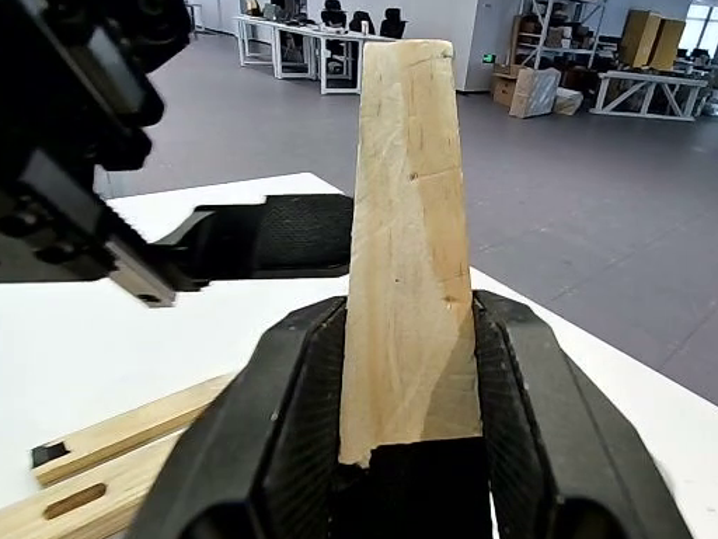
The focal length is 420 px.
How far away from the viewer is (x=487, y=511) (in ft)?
0.253

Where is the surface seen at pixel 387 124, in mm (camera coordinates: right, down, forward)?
(9, -42, 123)

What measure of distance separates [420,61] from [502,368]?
10.2cm

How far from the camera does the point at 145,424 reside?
0.321 metres

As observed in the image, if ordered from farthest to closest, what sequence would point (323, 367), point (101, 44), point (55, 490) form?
point (55, 490), point (101, 44), point (323, 367)

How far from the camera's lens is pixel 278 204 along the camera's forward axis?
0.506 ft

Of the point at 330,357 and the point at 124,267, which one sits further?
the point at 124,267

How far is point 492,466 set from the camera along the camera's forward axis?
7.4 centimetres

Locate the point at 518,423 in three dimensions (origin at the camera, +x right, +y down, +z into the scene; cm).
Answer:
(2.3, 2.3, 6.0)

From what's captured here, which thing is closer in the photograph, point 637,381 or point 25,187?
point 25,187

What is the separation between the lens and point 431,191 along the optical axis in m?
0.112

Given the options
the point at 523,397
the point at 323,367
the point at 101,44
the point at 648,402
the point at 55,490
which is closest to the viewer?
the point at 523,397

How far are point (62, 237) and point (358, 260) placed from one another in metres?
0.064

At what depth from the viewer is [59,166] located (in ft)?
0.334

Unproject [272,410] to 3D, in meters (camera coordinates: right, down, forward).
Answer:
(-0.012, 0.021, 0.063)

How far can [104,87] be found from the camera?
0.401ft

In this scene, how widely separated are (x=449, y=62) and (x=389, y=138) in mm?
33

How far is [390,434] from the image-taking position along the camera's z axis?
0.085 metres

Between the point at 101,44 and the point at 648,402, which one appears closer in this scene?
the point at 101,44

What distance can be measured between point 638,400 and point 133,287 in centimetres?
39.2

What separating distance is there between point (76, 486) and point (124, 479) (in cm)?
2.7

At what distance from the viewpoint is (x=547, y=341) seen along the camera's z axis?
0.069 metres

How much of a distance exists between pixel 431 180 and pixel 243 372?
0.230ft
